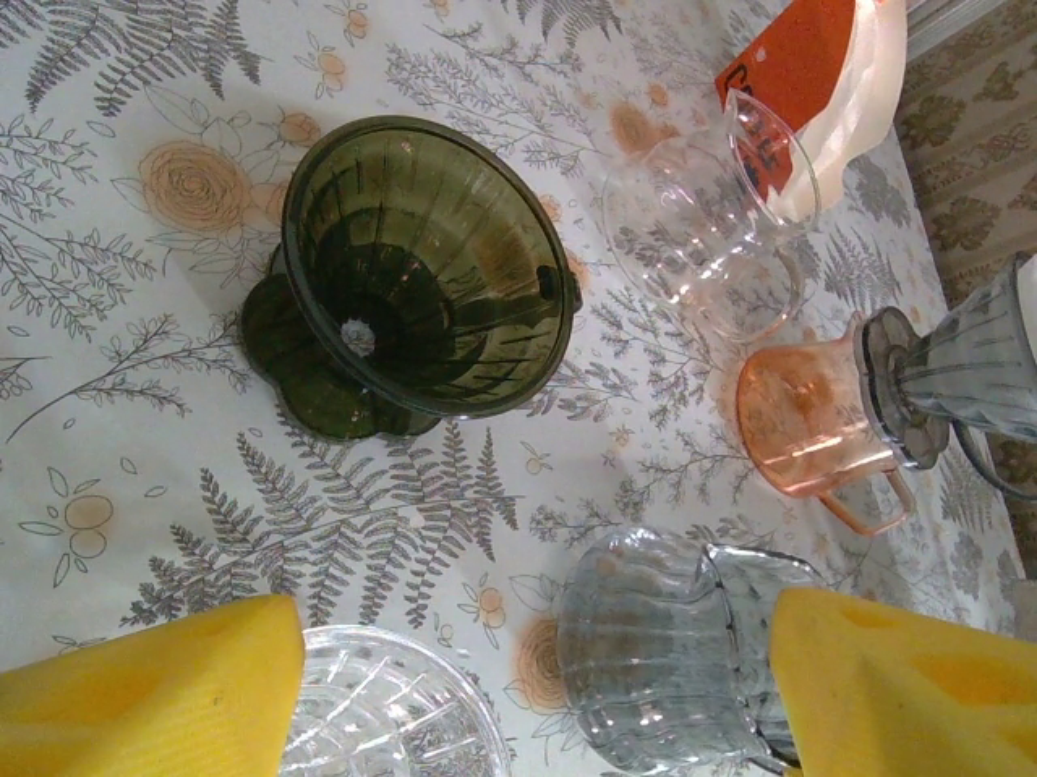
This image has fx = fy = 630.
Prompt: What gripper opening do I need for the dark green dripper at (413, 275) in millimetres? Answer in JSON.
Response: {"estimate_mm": 101}

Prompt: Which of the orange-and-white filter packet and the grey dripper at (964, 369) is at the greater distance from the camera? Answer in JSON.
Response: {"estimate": "orange-and-white filter packet"}

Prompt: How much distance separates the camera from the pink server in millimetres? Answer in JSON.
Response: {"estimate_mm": 387}

